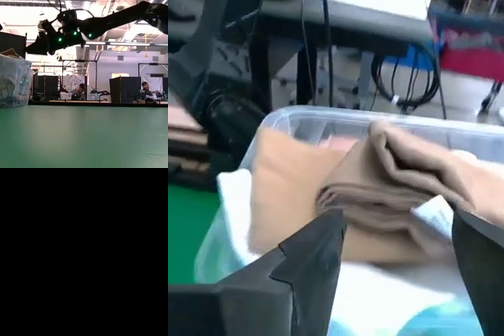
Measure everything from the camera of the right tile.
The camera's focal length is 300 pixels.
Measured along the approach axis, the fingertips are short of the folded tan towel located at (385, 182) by 0.053 meters.
